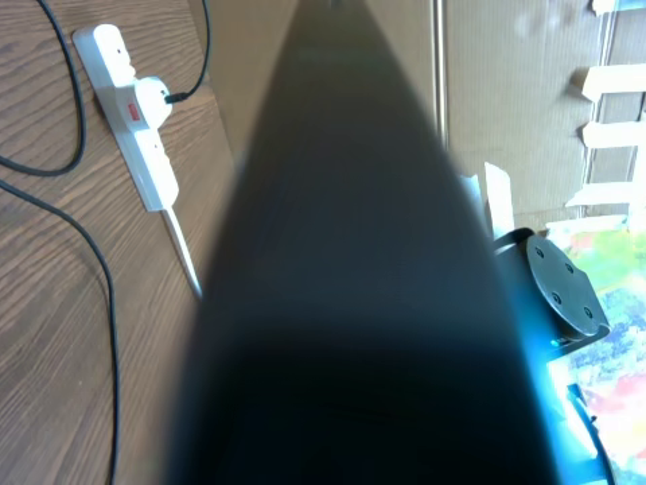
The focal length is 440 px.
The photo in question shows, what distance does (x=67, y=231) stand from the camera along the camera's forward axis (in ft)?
1.293

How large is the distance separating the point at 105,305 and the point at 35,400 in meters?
0.117

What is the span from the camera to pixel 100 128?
46.4 centimetres

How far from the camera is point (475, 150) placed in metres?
0.925

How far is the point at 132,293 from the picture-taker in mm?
484

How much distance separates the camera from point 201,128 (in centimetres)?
75.9

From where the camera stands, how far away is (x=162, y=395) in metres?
0.516

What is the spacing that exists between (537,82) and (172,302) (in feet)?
2.556

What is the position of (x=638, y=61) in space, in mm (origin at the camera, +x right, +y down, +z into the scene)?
(602, -345, 813)

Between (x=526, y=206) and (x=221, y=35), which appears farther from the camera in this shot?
(x=526, y=206)

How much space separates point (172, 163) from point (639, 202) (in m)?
0.991

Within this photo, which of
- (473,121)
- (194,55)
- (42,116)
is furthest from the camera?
(473,121)

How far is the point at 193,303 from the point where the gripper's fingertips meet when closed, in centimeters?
57.2

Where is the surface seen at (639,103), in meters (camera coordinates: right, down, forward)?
(0.634, -0.279, 0.853)

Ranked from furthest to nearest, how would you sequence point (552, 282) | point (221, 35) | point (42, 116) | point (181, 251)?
point (221, 35) > point (181, 251) > point (42, 116) > point (552, 282)

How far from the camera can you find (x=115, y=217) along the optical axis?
18.53 inches

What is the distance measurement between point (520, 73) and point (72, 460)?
91.3cm

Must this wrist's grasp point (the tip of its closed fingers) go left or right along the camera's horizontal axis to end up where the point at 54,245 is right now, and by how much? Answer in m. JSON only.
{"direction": "left", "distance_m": 0.230}

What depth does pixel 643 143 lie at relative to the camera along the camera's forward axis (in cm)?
89.6

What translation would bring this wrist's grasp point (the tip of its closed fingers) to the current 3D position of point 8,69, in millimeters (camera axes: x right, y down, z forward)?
(-251, -172, 255)

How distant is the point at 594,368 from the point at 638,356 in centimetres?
12.2

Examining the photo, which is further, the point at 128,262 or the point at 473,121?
the point at 473,121

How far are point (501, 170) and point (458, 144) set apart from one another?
0.117 meters

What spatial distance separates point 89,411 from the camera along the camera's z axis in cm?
39.1

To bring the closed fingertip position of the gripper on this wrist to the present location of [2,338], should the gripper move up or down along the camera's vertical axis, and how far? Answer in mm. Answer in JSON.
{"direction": "down", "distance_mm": 35}

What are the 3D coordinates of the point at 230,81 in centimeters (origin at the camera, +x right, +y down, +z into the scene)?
(-18.1, -31.7, 86.5)

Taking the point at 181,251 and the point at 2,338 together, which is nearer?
the point at 2,338
